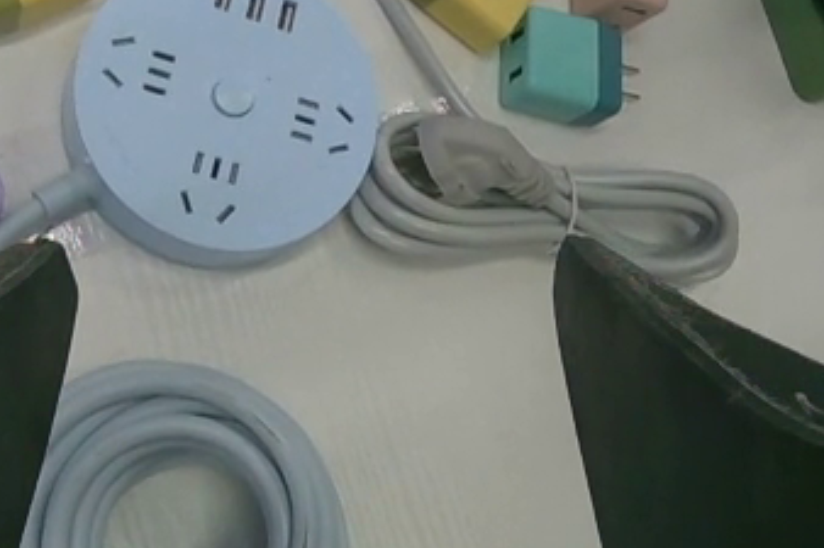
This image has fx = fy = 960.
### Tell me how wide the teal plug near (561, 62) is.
Roughly 5.1 centimeters

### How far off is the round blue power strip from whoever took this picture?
Roughly 32.2 centimeters

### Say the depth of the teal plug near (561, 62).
Roughly 38.8 centimeters

